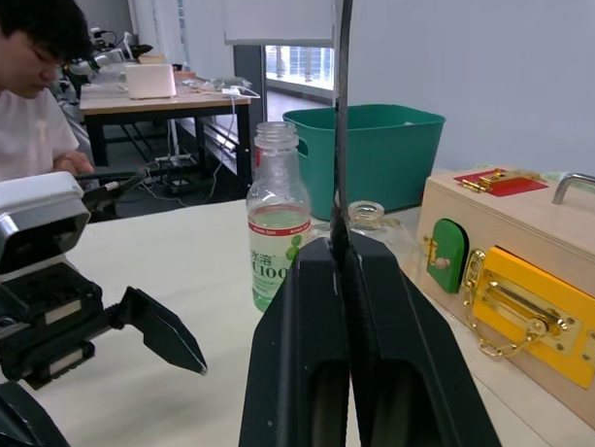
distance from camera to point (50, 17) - 79.0 cm
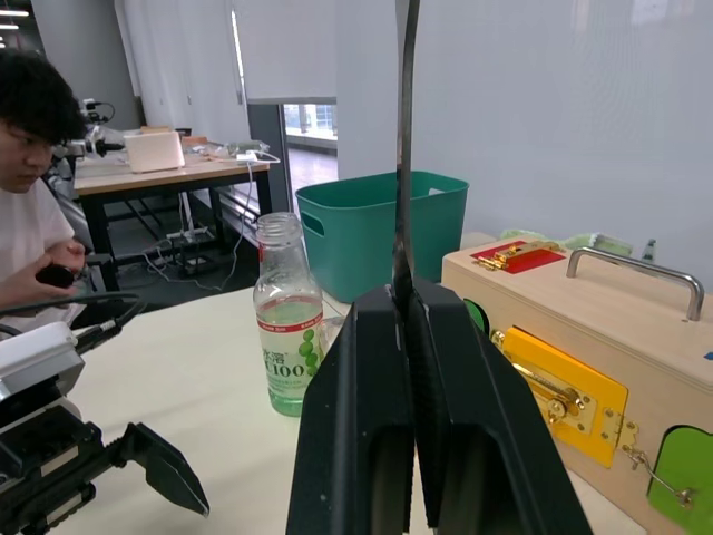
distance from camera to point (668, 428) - 26.9 cm
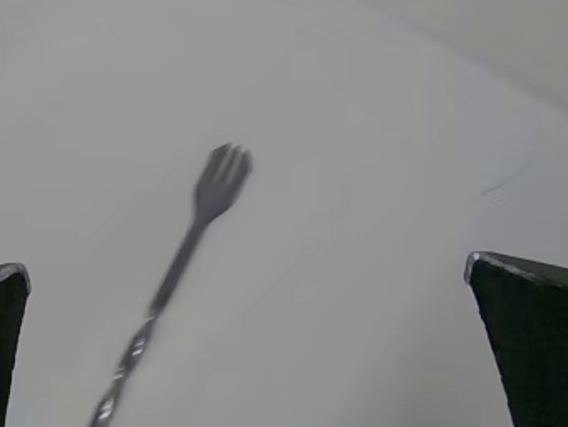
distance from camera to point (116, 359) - 19.0 cm
